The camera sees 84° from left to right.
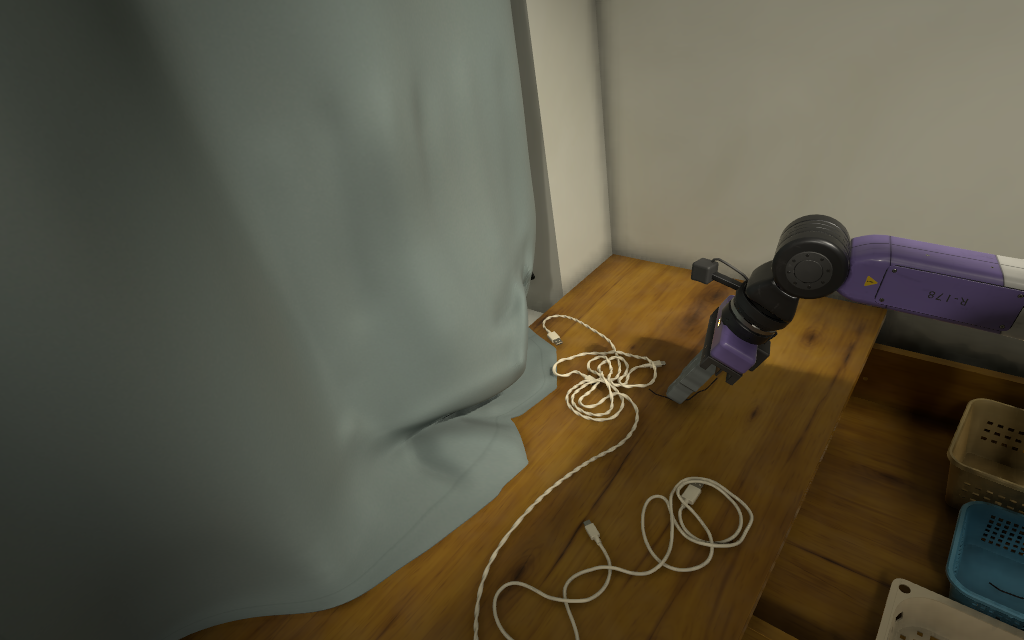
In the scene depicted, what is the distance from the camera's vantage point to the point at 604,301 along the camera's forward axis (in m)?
1.052

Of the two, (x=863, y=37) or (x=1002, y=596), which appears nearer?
(x=1002, y=596)

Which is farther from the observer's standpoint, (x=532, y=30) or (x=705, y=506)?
(x=532, y=30)

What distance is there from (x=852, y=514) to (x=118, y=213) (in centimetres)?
90.6

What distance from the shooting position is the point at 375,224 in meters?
0.624

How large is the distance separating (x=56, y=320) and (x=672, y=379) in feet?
2.367

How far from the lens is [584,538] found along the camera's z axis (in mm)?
650

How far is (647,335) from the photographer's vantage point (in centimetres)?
94.6

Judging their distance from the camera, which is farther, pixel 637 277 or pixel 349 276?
pixel 637 277

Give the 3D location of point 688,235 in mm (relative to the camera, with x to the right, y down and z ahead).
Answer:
(331, -158, 1066)

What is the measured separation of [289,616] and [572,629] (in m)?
0.312

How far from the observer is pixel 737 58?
2.807 feet

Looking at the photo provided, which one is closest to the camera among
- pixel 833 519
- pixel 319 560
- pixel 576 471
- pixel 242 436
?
pixel 242 436

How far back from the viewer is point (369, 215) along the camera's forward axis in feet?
2.018

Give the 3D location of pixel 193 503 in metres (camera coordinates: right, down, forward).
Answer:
(-0.301, 0.174, 0.538)

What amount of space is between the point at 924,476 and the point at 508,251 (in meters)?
0.673

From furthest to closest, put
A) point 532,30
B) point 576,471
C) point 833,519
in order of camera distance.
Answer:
point 532,30 > point 833,519 > point 576,471

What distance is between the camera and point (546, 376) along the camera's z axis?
0.895m

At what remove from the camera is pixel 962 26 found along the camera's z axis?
2.237 feet

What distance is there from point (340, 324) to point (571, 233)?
0.527 m

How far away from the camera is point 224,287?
519 millimetres

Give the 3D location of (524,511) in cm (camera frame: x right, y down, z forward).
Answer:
(1.5, 23.3, 69.3)

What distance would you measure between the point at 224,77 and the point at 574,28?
603 millimetres
